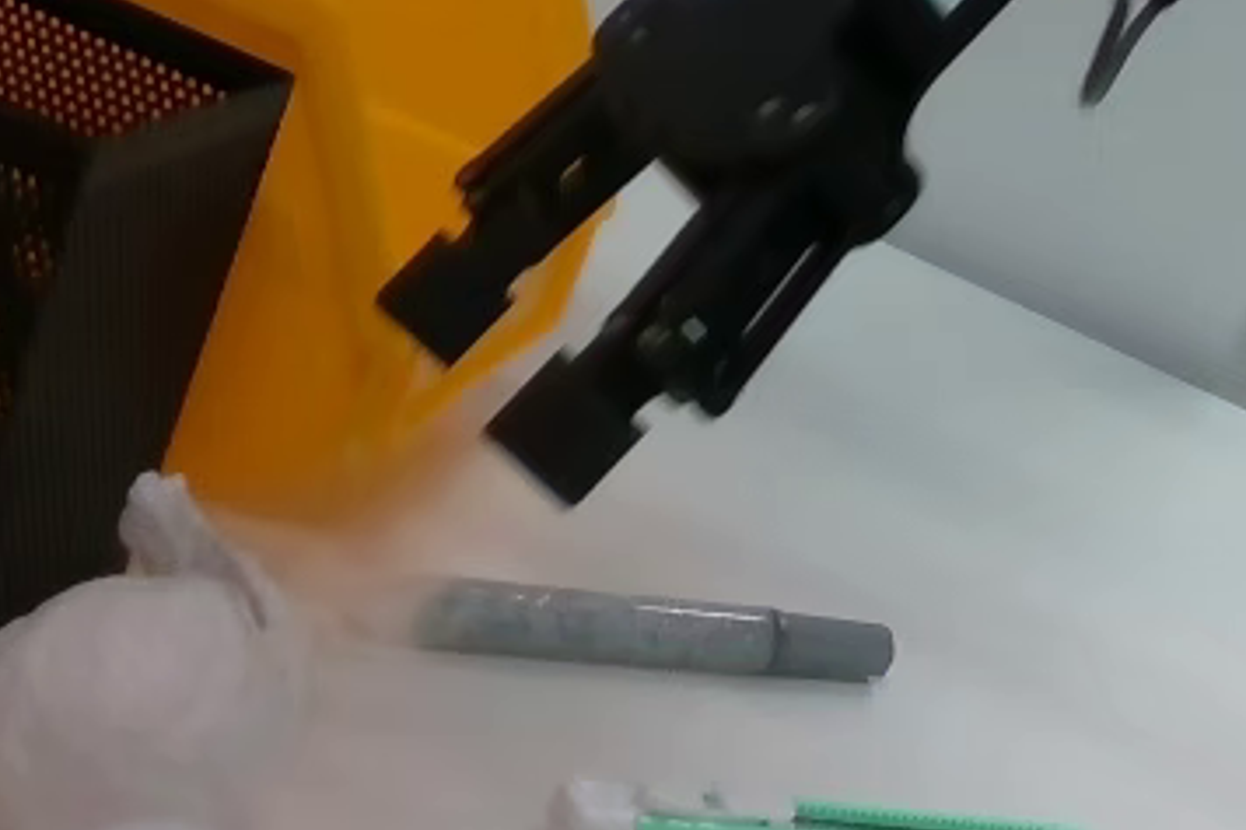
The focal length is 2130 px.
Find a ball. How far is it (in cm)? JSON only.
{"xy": [103, 712], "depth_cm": 34.3}
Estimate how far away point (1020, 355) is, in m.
0.785
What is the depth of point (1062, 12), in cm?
85.3
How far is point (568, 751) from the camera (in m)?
0.433
